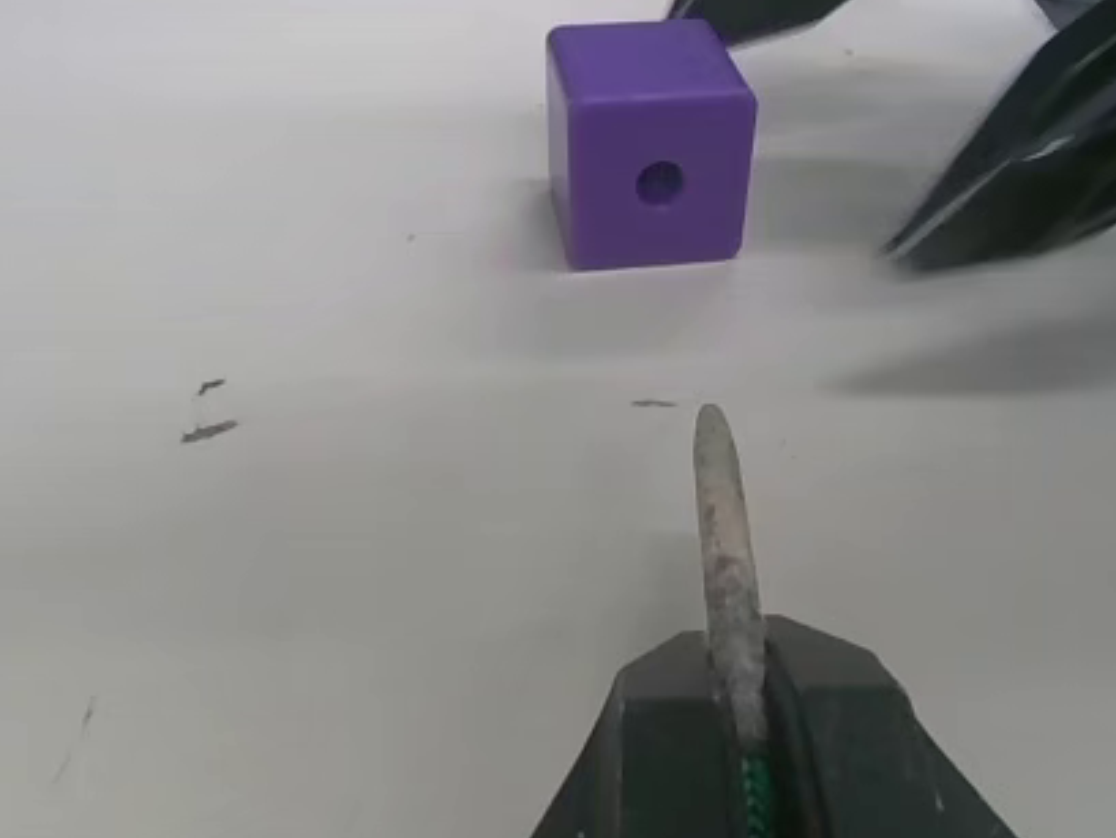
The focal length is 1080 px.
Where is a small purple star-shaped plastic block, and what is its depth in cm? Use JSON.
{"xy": [648, 99], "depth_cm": 15.9}
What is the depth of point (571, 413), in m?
0.15
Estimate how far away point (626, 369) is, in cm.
16.1
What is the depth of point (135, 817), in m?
0.11
